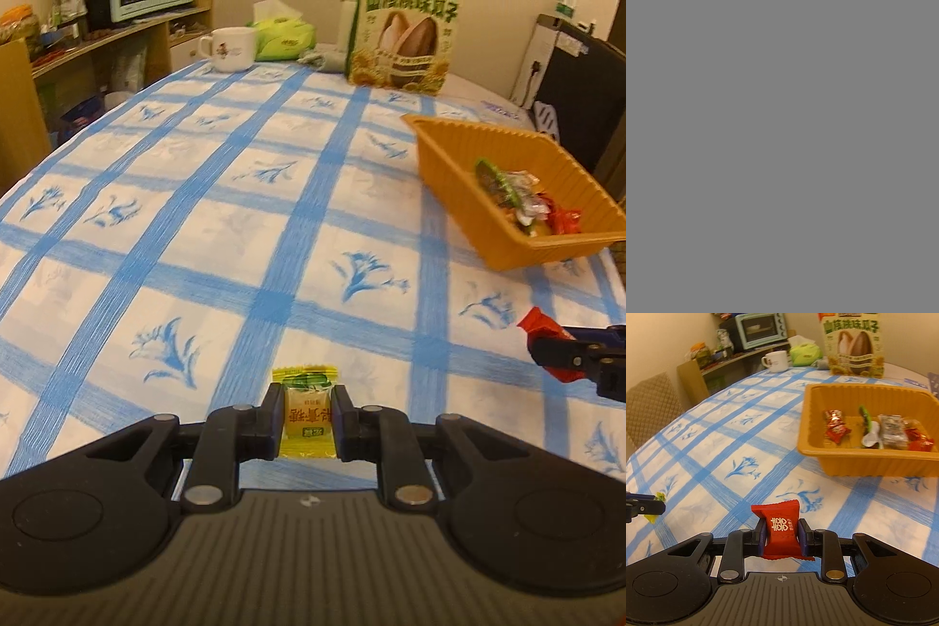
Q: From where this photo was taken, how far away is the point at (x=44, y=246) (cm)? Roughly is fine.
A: Its depth is about 27 centimeters.
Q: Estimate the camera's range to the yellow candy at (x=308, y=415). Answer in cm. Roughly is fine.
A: About 15 centimeters from the camera.
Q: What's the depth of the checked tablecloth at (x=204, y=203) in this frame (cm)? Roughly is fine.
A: Roughly 32 centimeters.
